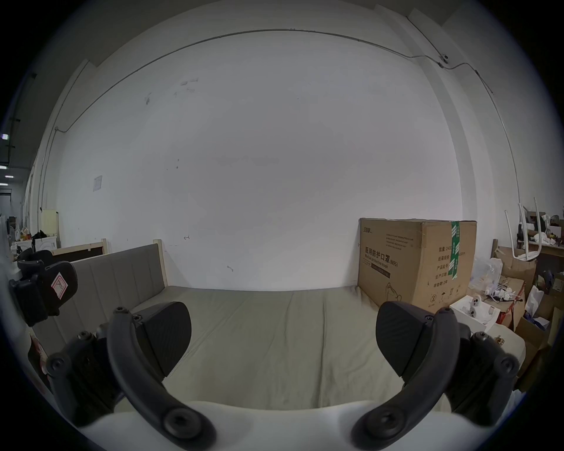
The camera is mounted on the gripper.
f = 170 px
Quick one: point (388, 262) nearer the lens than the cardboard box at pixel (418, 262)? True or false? False.
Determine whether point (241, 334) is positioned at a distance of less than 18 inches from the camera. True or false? False.
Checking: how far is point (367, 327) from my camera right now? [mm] Approx. 608 millimeters.
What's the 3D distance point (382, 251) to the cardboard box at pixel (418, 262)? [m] Approx. 0.292 meters.
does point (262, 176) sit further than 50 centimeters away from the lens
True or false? True.
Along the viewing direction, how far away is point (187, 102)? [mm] Approx. 1041 millimeters.
